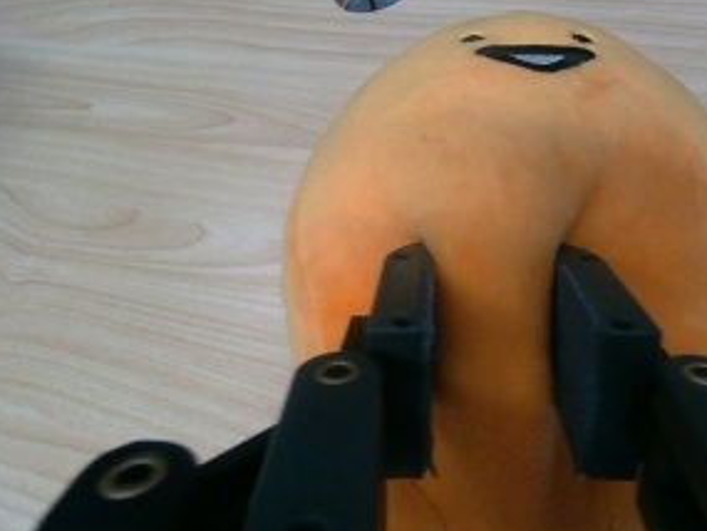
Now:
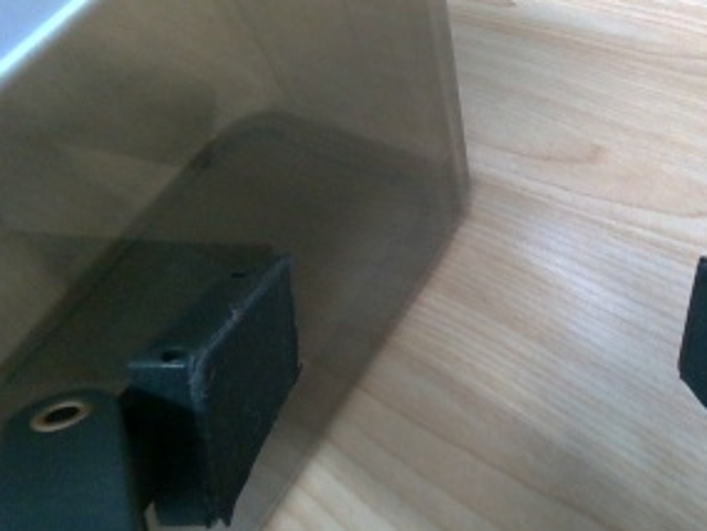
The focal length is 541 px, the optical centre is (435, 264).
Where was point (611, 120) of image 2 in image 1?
[143, 188]
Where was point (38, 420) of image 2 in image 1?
on the gripper
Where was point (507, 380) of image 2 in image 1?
[69, 389]
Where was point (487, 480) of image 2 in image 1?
[54, 455]
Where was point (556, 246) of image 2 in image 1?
[103, 290]
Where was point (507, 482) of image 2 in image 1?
[65, 453]
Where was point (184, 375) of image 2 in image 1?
on the gripper
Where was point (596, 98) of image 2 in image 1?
[136, 173]
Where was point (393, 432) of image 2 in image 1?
out of view
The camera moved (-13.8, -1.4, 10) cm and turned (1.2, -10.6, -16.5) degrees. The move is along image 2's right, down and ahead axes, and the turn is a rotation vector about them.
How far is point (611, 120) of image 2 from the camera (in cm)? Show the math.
In image 1: (143, 188)
Lens distortion: small
Without the rotation = (143, 188) rotated by (-1.2, 10.6, 16.5) degrees = (290, 144)
Disparity in x = 290 - 611 = -321 px
Pixels from centre = 290 - 435 = -145 px
Depth = (focal length * move right - pixels from centre * move ahead) / disparity = (541 * (-13.8) - (-145) * 10) / (-321) = (-7465.8 - (-1450)) / (-321) = -6015.8 / (-321) = 18.7 cm
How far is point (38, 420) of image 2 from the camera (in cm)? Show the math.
In image 1: it moves with the camera, so can't triangulate
Estimated depth: about 6.2 cm
